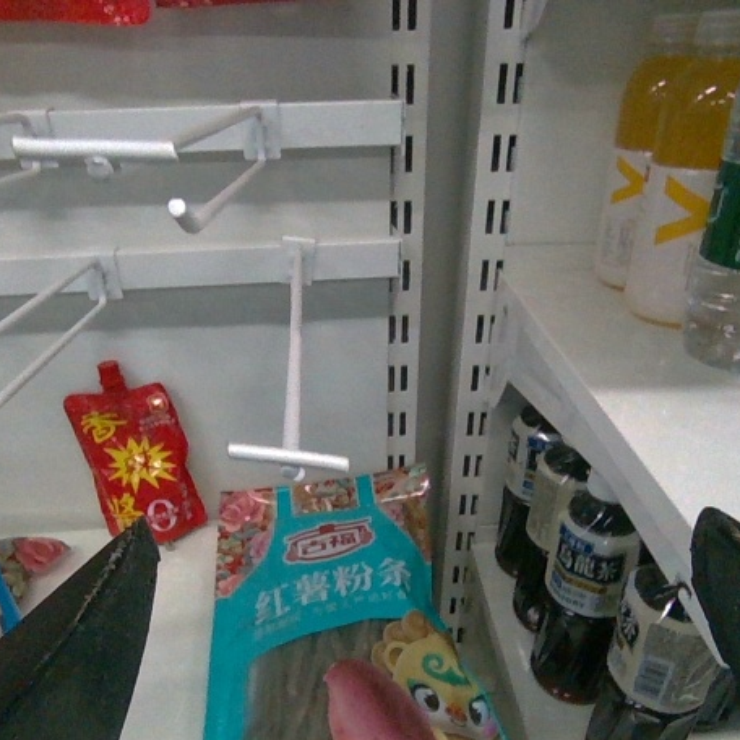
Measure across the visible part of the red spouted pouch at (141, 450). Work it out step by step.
Actual span: about 8.4 cm
Edges: (92, 468), (183, 435)
Apparent span = sqrt((183 - 92)^2 + (468 - 435)^2) = 97 px
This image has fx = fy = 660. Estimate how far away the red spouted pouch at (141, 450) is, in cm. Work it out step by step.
Depth = focal length * actual span / apparent span = 660 * 8.4 / 97 = 57.2 cm
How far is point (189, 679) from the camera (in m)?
0.474
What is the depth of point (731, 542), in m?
0.091
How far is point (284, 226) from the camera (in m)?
0.497
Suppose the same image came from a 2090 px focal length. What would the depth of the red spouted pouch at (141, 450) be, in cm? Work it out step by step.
Depth = focal length * actual span / apparent span = 2090 * 8.4 / 97 = 181.0 cm
